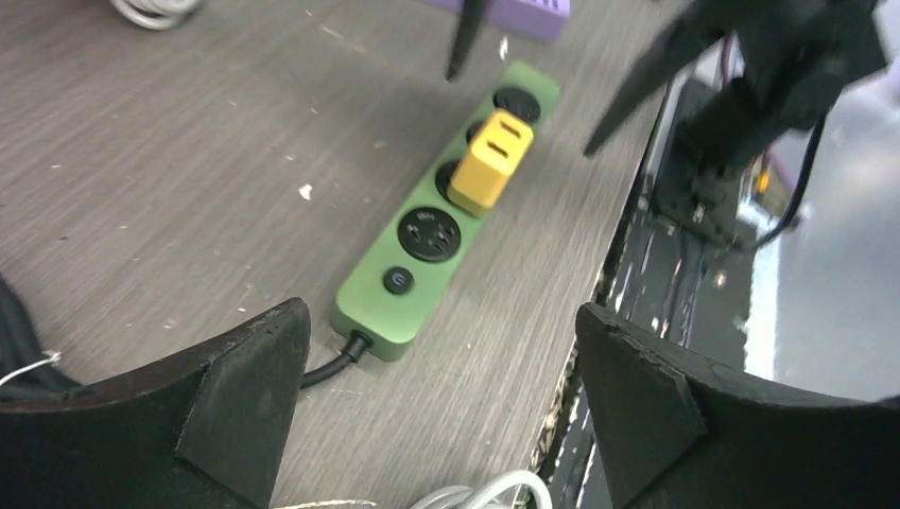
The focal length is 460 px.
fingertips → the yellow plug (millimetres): 120
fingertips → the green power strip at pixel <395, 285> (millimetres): 89
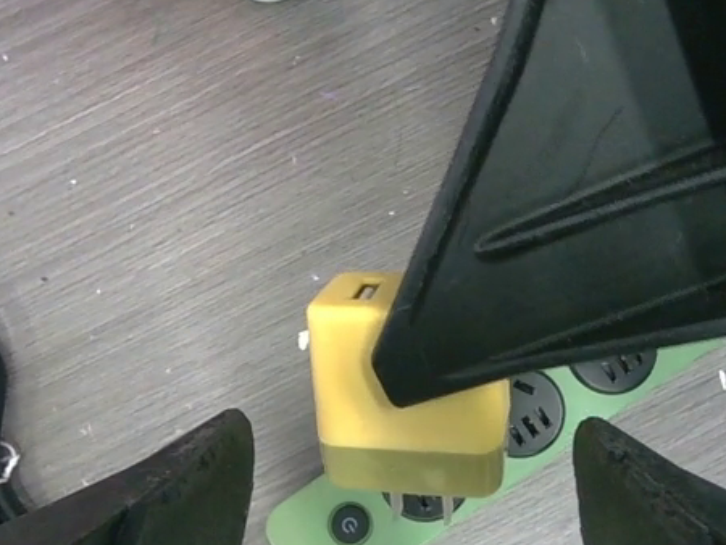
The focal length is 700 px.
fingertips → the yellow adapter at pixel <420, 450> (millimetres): 4
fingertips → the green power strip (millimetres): 136
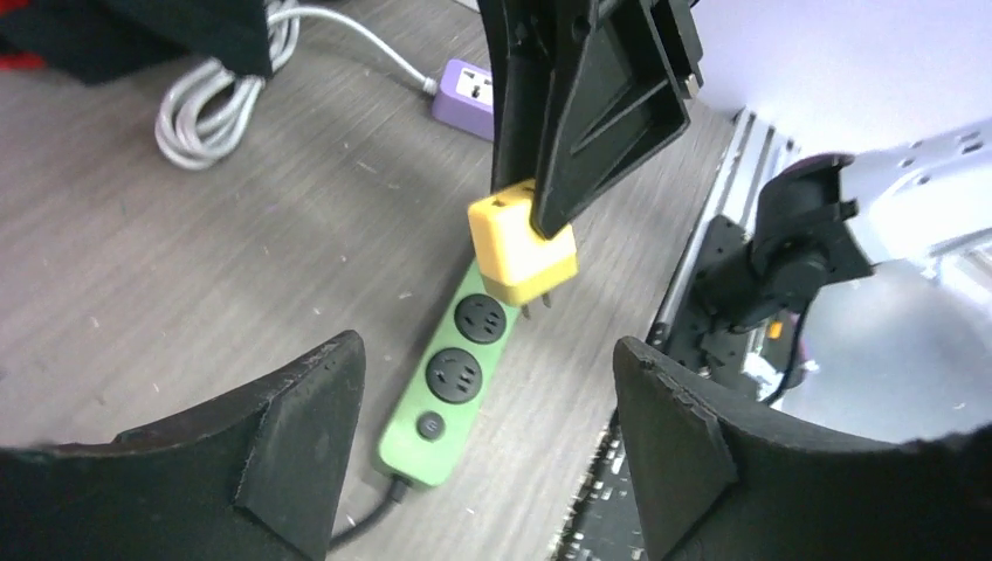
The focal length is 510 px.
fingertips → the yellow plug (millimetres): 73
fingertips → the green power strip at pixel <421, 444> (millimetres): 167
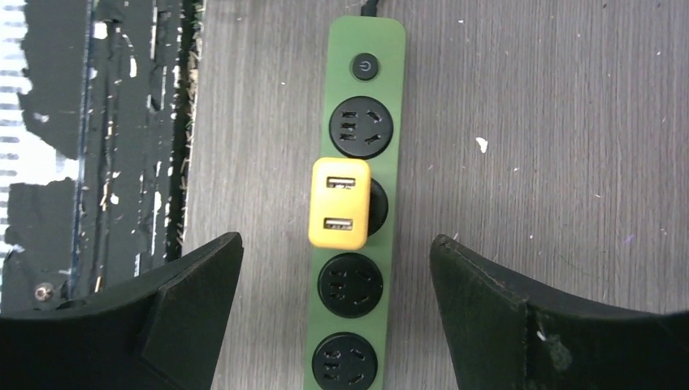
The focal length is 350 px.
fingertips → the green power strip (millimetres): 104
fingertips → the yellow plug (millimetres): 26
